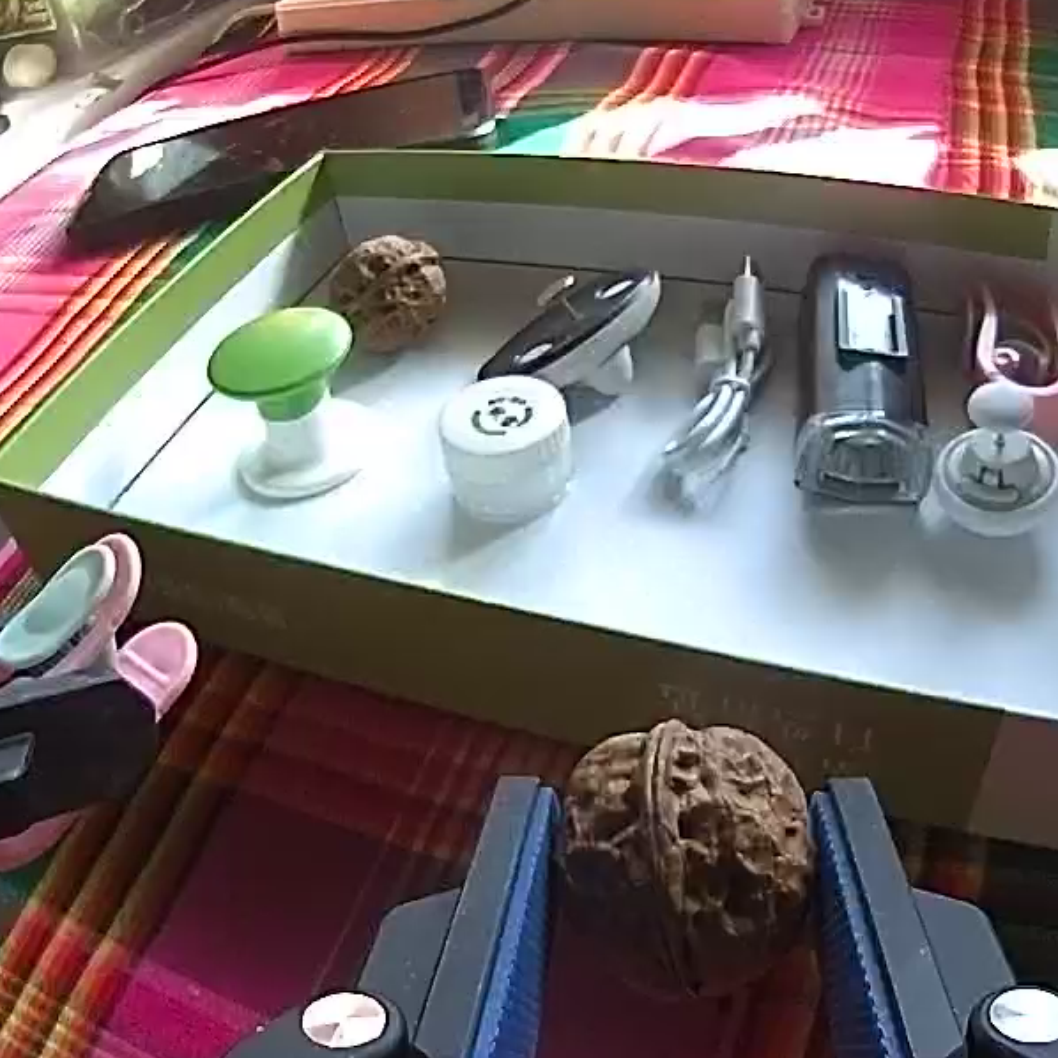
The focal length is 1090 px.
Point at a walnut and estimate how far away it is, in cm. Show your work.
Location: (683, 832)
Edges: (688, 724), (688, 995)
Size in pixels = 995 - 724 = 271 px
Real size ~ 2.8 cm
Depth = focal length * real size / size in pixels = 1090 * 2.8 / 271 = 11.3 cm
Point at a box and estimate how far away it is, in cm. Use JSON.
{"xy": [1048, 623], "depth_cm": 19.5}
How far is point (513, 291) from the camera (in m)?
0.286
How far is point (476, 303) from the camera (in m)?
0.283
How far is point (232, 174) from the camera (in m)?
0.344
